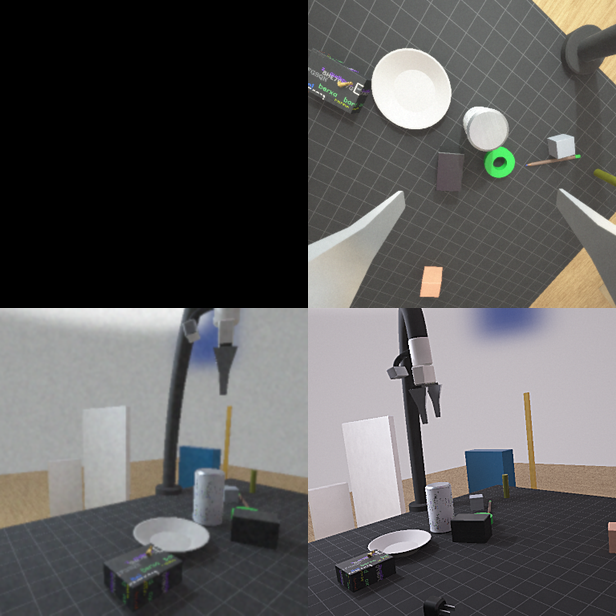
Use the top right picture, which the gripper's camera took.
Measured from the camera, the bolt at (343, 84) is 0.323 metres away.
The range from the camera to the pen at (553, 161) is 0.410 metres.
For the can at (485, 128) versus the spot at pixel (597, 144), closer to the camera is the can at (485, 128).
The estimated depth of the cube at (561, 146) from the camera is 0.366 metres.
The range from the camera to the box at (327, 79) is 0.326 metres.
